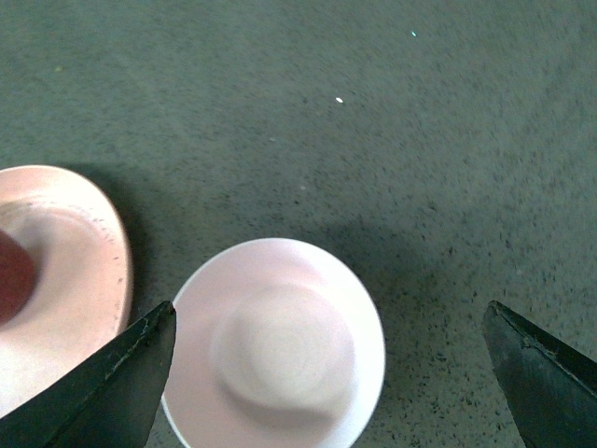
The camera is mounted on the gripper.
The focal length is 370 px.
Operator: Distance, please: fingertips to the apple. Report lengths in cm. Roughly is fine. Format: JSON
Robot: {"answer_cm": 26}
Operator: Before grasping the plate @ column 54, row 212, does the gripper need to go left? Format: JSON
Robot: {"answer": true}
Operator: Along the approach vector, what's the offset from the TCP to the plate @ column 54, row 212 (cm)? Roughly is fine. Format: JSON
Robot: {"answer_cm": 19}
